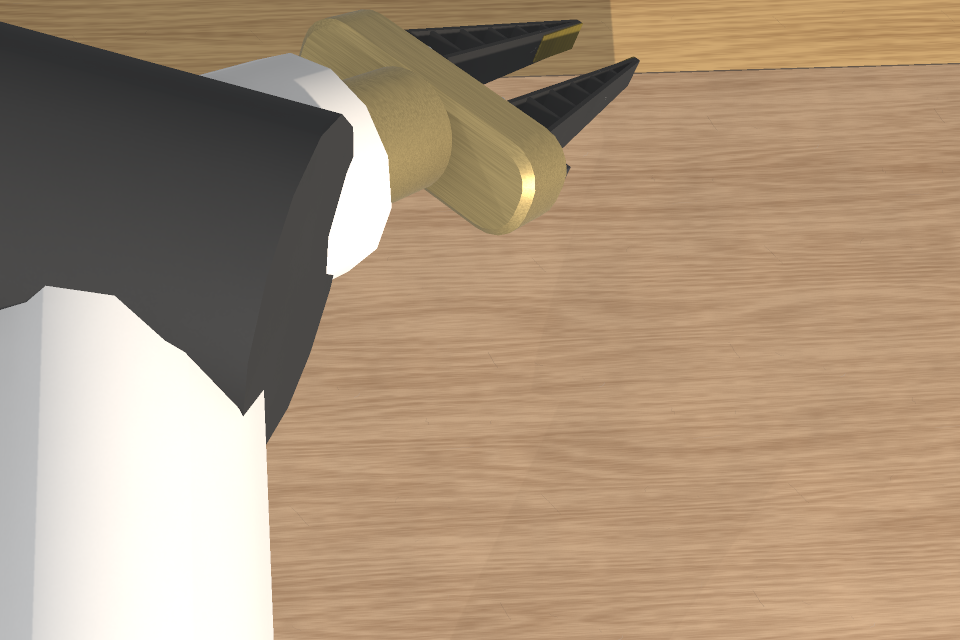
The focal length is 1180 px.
Is the spot at pixel (x=76, y=415) out past 0.15 m from the camera? True or false? Answer: True
Between the spot at pixel (x=462, y=166) and the spot at pixel (x=253, y=556), what's the distance? [m] Roughly is fine. Leave out the unit. Answer: 0.17
Based on this photo, what's the distance between the spot at pixel (x=209, y=159) and the spot at pixel (x=76, y=415)? [m] Roughly is fine. Leave out the unit. Answer: 0.06
How far back from the lens is the spot at pixel (x=209, y=159)? [m] Roughly is fine. Leave out the unit. Answer: 0.27
Please identify which of the spot at pixel (x=462, y=166) and the spot at pixel (x=90, y=33) is nearest the camera. Answer: spot at pixel (x=462, y=166)
For this image, determine the depth of the spot at pixel (x=354, y=450). [m] Roughly is fine. Leave out the unit. Answer: 0.79
I need the actual distance from the spot at pixel (x=90, y=33) to the spot at pixel (x=354, y=450), not the on-screen one. [m] Roughly is fine. Leave out the unit. Answer: 1.31
